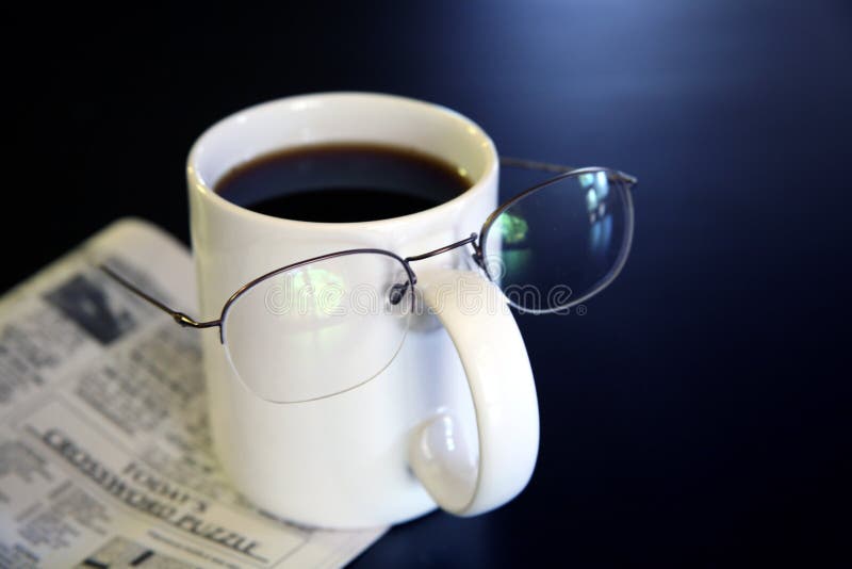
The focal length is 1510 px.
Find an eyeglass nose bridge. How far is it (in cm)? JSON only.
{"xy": [445, 248], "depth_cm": 38.1}
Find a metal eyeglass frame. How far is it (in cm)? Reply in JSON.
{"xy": [427, 255], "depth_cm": 37.7}
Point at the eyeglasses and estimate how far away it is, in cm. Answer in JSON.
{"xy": [381, 285], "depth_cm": 37.9}
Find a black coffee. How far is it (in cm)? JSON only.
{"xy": [343, 182], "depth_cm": 43.6}
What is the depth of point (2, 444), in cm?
46.1
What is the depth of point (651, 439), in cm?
45.1
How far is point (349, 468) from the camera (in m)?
0.41
